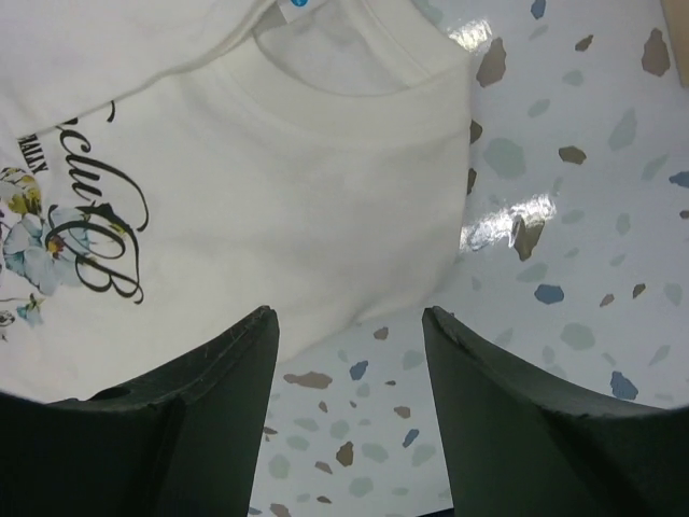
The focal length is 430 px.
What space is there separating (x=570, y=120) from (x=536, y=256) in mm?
72

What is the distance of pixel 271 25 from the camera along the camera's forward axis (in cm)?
21.6

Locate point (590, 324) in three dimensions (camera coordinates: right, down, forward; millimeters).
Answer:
(134, 34, 237)

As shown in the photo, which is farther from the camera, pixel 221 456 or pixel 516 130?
pixel 516 130

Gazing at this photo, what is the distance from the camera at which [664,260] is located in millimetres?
222

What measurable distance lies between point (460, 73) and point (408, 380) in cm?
17.6

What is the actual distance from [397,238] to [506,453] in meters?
0.174

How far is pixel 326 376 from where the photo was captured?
269mm

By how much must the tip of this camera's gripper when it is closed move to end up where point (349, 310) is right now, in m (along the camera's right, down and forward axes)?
(-0.001, 0.009, 0.105)

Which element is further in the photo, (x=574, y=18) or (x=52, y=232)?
(x=52, y=232)

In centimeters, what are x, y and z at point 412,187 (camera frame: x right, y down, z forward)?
(3.2, -4.2, 22.9)

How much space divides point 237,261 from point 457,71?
0.160 meters

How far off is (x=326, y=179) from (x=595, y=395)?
184 millimetres

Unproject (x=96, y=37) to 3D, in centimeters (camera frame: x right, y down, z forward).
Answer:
(-14.1, -12.5, 22.9)

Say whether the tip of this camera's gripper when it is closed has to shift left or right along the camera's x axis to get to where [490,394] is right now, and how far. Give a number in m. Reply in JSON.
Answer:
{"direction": "right", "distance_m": 0.027}

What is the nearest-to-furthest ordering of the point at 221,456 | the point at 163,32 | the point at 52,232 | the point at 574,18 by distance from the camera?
1. the point at 221,456
2. the point at 574,18
3. the point at 163,32
4. the point at 52,232

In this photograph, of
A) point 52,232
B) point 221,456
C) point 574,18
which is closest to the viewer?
point 221,456

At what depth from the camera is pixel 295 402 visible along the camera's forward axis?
278 millimetres

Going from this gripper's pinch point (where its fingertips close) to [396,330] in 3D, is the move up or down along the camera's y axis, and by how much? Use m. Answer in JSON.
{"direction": "down", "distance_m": 0.021}

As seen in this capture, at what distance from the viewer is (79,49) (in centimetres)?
23.2

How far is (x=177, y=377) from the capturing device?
0.083m

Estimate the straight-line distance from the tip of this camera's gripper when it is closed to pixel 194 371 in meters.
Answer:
0.070

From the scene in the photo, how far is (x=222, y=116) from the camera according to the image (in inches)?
9.14

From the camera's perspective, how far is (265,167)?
0.777ft

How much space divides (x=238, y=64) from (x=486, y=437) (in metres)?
0.217

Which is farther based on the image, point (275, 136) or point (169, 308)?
point (169, 308)

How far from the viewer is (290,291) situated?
256 millimetres
